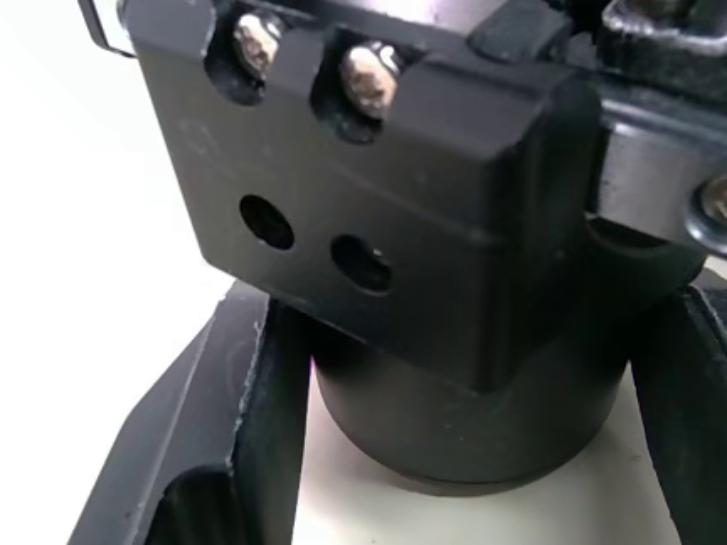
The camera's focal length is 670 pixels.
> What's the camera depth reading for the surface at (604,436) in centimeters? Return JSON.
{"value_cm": 9.2}
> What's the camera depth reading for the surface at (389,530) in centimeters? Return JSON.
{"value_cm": 8.8}
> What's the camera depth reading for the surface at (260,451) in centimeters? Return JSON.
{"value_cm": 6.3}
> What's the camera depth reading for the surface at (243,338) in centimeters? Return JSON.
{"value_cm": 6.9}
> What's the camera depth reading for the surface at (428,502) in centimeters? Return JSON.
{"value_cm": 9.0}
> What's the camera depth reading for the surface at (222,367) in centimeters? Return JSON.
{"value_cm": 6.6}
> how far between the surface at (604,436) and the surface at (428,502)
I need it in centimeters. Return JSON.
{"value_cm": 2.7}
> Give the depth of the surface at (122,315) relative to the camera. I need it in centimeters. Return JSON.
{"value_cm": 11.2}
